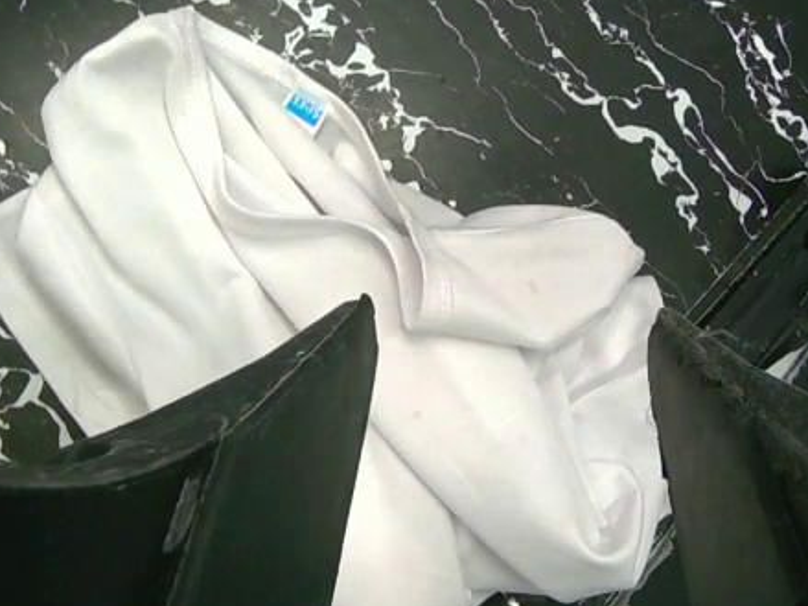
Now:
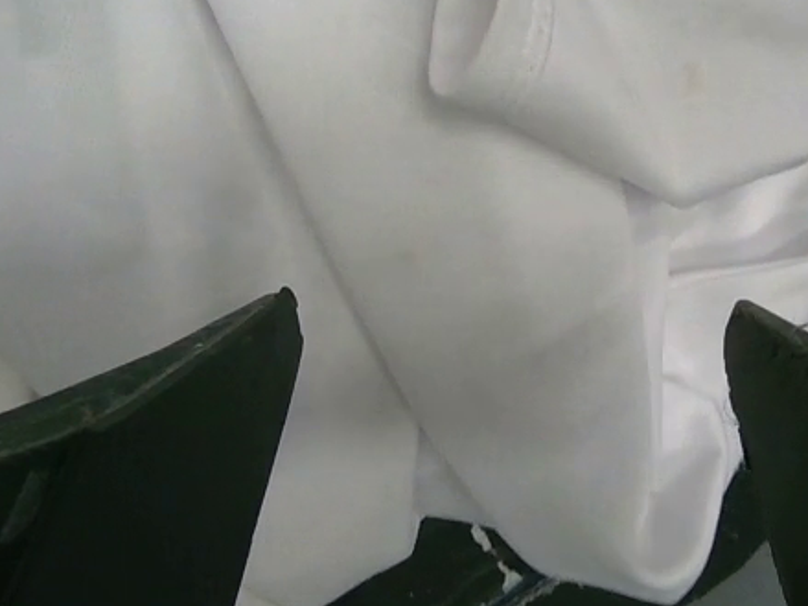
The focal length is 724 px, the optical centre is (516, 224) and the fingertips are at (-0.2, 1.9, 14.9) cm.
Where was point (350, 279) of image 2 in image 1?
[389, 435]
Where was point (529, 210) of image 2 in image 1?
[471, 374]
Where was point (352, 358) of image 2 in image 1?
[402, 482]
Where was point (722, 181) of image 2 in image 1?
[565, 333]
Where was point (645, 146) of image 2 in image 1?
[518, 326]
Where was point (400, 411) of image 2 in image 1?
[436, 505]
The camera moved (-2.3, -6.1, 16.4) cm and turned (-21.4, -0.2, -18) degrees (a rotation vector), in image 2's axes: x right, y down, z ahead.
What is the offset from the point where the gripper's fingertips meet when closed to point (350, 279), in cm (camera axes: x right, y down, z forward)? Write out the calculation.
Same point in image 1: (389, 435)
Lens distortion: small
Without the rotation = (389, 435) rotated by (21.4, 0.2, 18) degrees = (379, 115)
Disparity in y = 115 - 279 = -164 px
Pixels from centre = 115 - 224 = -109 px
Depth = (focal length × move down - pixels from centre × move ahead) / disparity = (724 × (-6.1) - (-109) × 16.4) / (-164) = (-4416.4 - (-1787.6)) / (-164) = -2628.8 / (-164) = 16.0 cm
Right of the camera = (x - centre x) × depth / focal length = (350 - 516) × 16.0 / 724 = -3.7 cm
Down from the camera = (y - centre y) × depth / focal length = (279 - 224) × 16.0 / 724 = 1.2 cm
From the fingertips = (right, down, depth) - fingertips = (-3.7, 1.2, 16.0) - (-0.2, 1.9, 14.9) = (-3.5, -0.7, 1.1) cm
Between the fingers? maybe
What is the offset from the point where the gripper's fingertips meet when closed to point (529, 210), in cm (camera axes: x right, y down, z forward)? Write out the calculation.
Same point in image 1: (471, 374)
Lens distortion: small
Without the rotation = (471, 374) rotated by (21.4, 0.2, 18) degrees = (472, 84)
Disparity in y = 84 - 210 = -126 px
Pixels from centre = 84 - 224 = -140 px
Depth = (focal length × move down - pixels from centre × move ahead) / disparity = (724 × (-6.1) - (-140) × 16.4) / (-126) = (-4416.4 - (-2296)) / (-126) = -2120.4 / (-126) = 16.8 cm
Right of the camera = (x - centre x) × depth / focal length = (529 - 516) × 16.8 / 724 = 0.3 cm
Down from the camera = (y - centre y) × depth / focal length = (210 - 224) × 16.8 / 724 = -0.3 cm
From the fingertips = (right, down, depth) - fingertips = (0.3, -0.3, 16.8) - (-0.2, 1.9, 14.9) = (0.5, -2.2, 1.9) cm
Between the fingers? no
